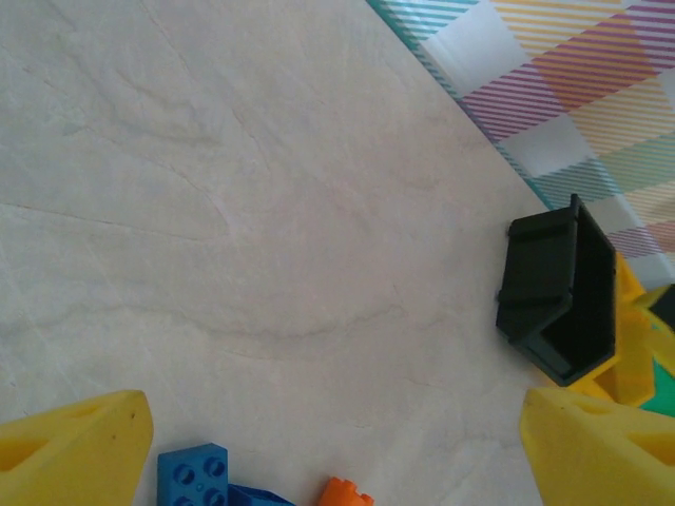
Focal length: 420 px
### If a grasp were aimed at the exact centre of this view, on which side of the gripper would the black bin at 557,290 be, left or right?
Right

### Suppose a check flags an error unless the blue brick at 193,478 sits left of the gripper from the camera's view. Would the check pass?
Yes

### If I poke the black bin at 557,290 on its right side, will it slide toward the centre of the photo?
Yes

